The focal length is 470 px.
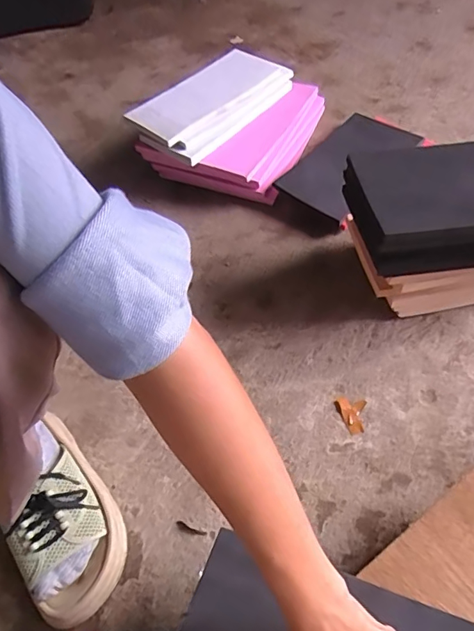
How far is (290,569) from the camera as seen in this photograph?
28.7 cm

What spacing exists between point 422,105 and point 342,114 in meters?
0.170

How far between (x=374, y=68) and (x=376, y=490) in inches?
37.27

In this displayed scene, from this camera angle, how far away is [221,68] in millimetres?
903

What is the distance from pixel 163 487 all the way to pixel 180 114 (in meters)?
0.601

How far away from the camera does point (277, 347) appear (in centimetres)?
65.0

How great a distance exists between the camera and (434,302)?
63.1 centimetres

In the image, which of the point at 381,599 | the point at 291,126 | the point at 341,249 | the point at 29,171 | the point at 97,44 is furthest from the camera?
the point at 97,44

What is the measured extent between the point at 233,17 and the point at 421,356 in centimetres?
111.2

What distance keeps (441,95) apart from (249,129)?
1.465 ft

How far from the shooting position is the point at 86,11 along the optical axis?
134.0 cm

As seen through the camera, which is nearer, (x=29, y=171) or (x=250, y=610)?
(x=29, y=171)

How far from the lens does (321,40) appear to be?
1167 millimetres

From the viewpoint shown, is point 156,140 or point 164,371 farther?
point 156,140

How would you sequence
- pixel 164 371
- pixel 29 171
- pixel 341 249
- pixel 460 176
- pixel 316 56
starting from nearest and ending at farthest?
pixel 29 171 → pixel 164 371 → pixel 460 176 → pixel 341 249 → pixel 316 56

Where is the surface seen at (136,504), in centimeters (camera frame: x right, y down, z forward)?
(-11.6, 21.8, 54.2)

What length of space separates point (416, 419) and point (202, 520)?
0.280 metres

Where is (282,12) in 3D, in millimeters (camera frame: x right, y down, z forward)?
(125, -826, 1279)

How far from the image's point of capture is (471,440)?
1.812 feet

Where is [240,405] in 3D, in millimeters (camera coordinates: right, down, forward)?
(2, 54, 280)

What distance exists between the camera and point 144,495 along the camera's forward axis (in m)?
0.548

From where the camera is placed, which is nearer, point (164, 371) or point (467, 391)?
point (164, 371)

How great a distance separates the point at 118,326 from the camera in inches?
9.48
